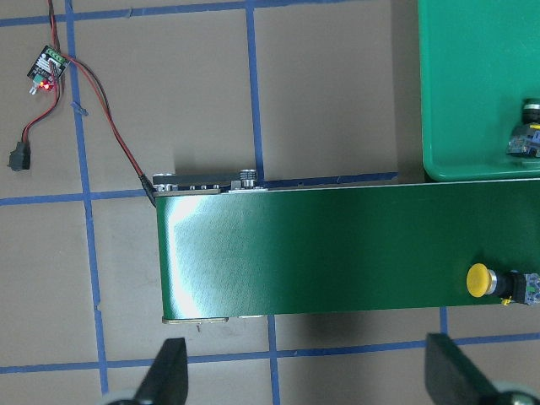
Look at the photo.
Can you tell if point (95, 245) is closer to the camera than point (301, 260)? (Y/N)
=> N.
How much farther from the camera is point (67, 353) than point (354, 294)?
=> 87 mm.
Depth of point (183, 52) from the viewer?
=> 524 mm.
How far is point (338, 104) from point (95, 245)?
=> 386 mm.
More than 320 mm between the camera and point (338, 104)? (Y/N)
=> Y.
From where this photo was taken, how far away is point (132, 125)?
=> 530 mm.
